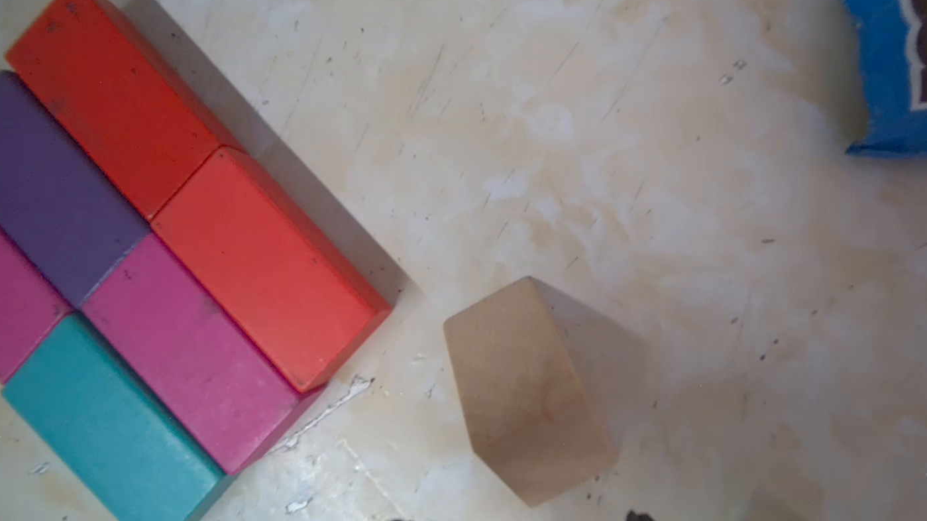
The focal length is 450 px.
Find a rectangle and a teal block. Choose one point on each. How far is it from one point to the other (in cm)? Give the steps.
Rectangle: pixel (159, 318), depth ≈ 12.1 cm
Teal block: pixel (75, 390), depth ≈ 12.2 cm
Offset in the image plane ≈ 3.0 cm
Depth offset = 12.2 - 12.1 = 0.1 cm
Distance = √(offset in the image plane² + depth offset²) = √(3.0² + 0.1²) = 3.0 cm
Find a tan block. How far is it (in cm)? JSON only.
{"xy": [539, 437], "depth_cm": 10.9}
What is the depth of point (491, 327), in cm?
12.5
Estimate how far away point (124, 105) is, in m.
0.122
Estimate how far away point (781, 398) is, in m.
0.131
